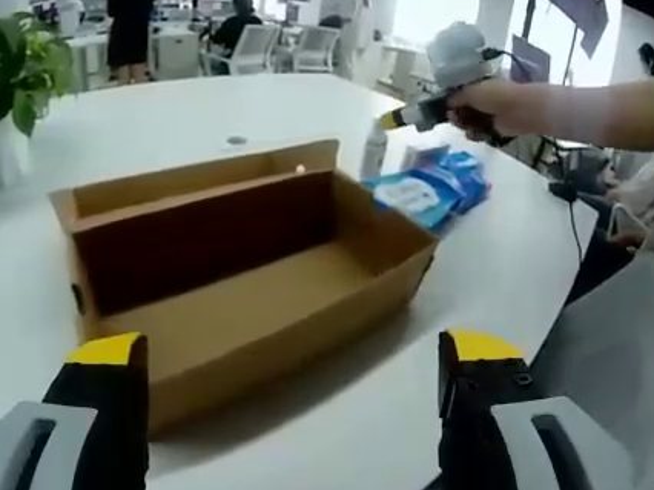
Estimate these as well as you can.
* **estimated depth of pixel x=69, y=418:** 5.3 cm.
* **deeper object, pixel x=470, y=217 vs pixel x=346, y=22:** Pixel x=346, y=22.
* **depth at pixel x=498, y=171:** 70.5 cm.
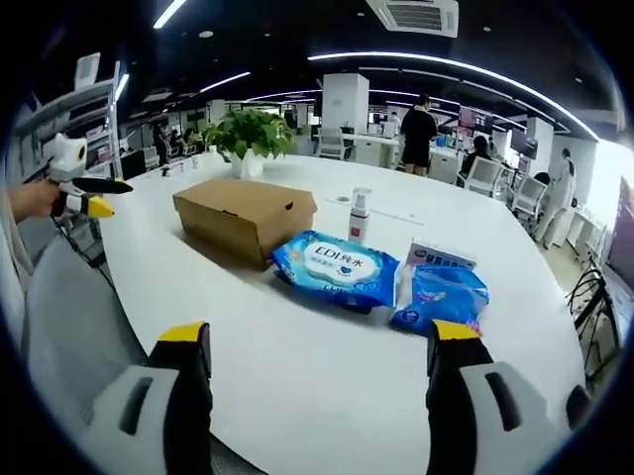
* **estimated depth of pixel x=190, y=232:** 42.5 cm.
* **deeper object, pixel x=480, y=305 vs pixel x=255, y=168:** Pixel x=255, y=168.
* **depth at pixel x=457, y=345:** 6.8 cm.
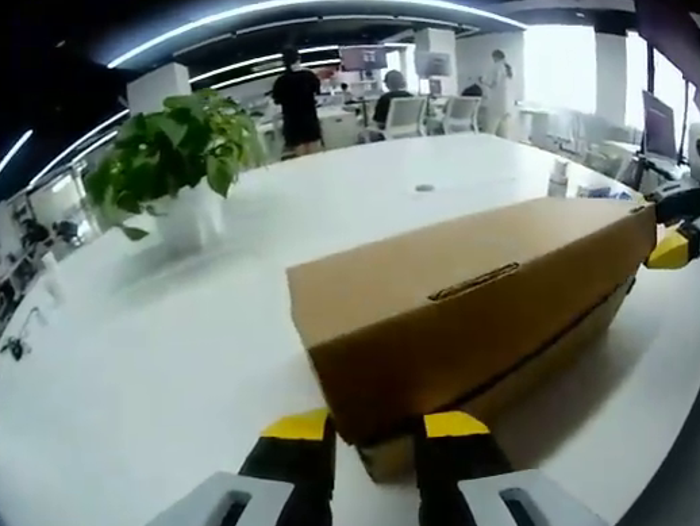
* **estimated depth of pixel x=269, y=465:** 6.4 cm.
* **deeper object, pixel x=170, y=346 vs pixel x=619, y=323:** Pixel x=170, y=346.
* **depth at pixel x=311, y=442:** 7.8 cm.
